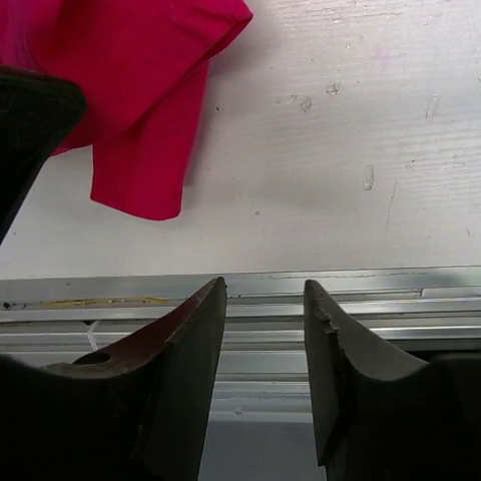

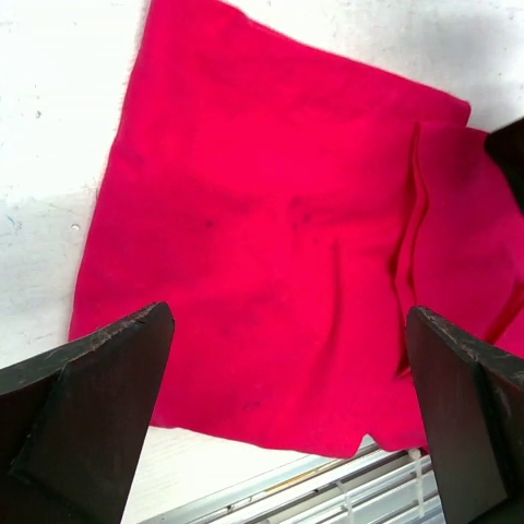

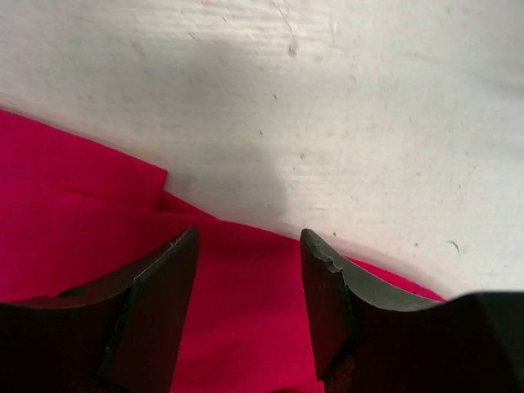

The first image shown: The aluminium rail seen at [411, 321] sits 15.0 cm from the gripper's fingertips.
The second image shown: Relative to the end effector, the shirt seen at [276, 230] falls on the left.
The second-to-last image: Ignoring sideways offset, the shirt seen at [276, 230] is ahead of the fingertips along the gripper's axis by 9.4 cm.
